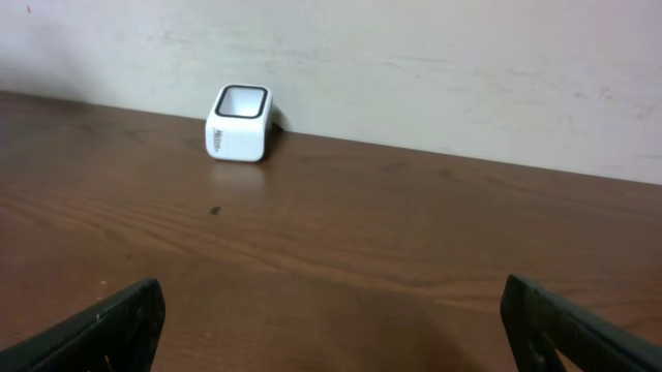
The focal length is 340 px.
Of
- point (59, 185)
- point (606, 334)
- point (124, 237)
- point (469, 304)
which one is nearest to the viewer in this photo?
point (606, 334)

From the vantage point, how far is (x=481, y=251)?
37.0 centimetres

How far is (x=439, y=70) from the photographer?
1.731 ft

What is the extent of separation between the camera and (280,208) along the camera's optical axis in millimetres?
414

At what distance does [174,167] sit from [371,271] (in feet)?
1.05

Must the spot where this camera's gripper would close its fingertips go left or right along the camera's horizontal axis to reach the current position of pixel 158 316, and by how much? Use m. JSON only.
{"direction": "left", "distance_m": 0.047}

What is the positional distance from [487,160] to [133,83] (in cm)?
67.0

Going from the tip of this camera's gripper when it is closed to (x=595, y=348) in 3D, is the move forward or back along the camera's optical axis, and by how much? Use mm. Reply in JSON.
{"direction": "back", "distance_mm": 30}

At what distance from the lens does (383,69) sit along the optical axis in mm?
543

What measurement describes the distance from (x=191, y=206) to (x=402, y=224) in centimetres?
25.5

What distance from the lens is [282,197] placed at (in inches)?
17.03

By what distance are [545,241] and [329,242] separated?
0.846ft

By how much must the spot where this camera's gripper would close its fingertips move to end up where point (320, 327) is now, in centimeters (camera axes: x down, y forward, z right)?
(8.2, 17.9, -0.6)

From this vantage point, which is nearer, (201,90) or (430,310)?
(430,310)

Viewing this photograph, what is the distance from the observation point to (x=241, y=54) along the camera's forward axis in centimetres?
57.4

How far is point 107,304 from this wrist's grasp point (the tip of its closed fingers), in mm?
54

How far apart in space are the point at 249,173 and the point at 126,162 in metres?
0.18

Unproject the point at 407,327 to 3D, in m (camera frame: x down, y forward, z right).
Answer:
(0.119, 0.280, 0.066)

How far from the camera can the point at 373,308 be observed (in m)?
0.29

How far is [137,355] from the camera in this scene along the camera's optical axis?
0.268 feet

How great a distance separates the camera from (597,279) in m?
0.34

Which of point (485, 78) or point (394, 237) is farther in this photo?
point (485, 78)

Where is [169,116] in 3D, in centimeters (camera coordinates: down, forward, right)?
(-13.3, 64.9, -30.9)

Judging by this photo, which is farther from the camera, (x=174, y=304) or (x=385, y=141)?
(x=385, y=141)

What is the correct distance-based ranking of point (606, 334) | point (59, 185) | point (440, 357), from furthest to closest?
point (59, 185)
point (440, 357)
point (606, 334)

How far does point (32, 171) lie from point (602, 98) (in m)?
0.82

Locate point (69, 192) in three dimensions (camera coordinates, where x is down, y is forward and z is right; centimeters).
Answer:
(1.0, 41.0, -31.9)
